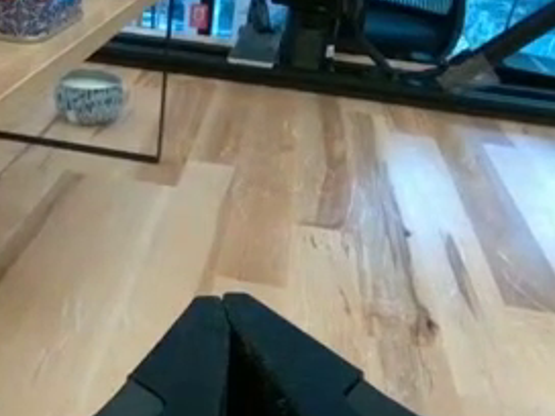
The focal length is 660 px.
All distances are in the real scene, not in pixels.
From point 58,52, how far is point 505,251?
1.147 feet

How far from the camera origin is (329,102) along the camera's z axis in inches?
29.23

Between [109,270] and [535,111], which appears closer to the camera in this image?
[109,270]

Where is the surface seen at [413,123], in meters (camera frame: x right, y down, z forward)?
(0.135, -0.087, 0.725)

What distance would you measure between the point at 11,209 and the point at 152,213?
99mm

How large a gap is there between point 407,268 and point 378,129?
0.858 feet

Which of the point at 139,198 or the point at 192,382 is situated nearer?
the point at 192,382

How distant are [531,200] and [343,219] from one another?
0.18 meters

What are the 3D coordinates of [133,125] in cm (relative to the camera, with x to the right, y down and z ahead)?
(-13.3, -7.7, 59.9)

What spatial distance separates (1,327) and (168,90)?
421 mm

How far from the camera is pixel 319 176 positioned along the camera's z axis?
56.4 cm

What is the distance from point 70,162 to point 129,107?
14.4 centimetres

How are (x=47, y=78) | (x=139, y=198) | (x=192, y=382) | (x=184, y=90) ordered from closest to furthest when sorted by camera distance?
(x=192, y=382), (x=47, y=78), (x=139, y=198), (x=184, y=90)

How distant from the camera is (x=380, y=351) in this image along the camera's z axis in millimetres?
374

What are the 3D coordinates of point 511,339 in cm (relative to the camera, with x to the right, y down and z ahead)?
(12.9, 7.5, 40.7)

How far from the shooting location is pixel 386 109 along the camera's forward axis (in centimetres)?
75.5

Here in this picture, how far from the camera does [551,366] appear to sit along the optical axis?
0.39 metres

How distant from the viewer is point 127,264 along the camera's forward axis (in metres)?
0.40

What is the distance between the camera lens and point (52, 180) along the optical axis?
0.48 metres

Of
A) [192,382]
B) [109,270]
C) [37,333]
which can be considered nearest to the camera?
[192,382]

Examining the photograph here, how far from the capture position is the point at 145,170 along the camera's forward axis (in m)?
0.52

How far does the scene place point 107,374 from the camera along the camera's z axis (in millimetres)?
316

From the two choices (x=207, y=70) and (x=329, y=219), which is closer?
(x=329, y=219)
